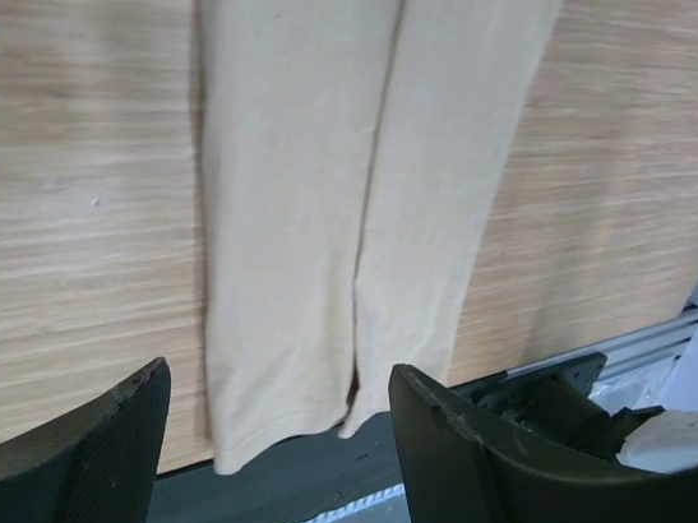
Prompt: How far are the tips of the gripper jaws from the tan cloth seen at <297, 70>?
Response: My estimate: 0.167m.

